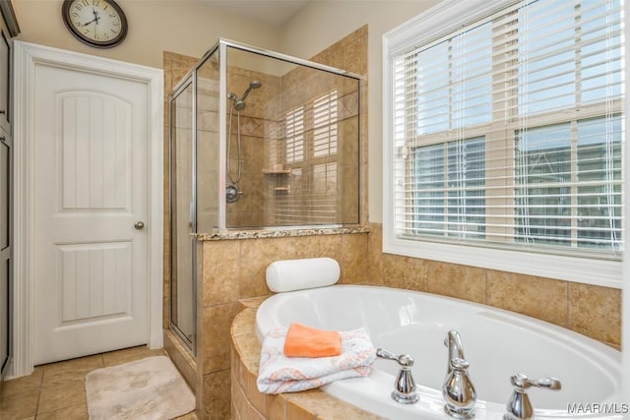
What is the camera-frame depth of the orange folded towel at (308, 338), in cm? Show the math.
Edges: (284, 340), (341, 342)
Actual size across the line of sight ≈ 16.2 cm
Apparent size = √((341 − 284)² + (342 − 340)²) = 57 px
Focal length ≈ 350 px
Depth = focal length × actual size ÷ apparent size = 350 × 16.2 ÷ 57 = 99.5 cm
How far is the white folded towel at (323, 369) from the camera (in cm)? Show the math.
Edges: (259, 361), (375, 361)
Actual size across the line of sight ≈ 30.5 cm
Apparent size = 375 − 259 = 116 px
Depth = focal length × actual size ÷ apparent size = 350 × 30.5 ÷ 116 = 92.0 cm
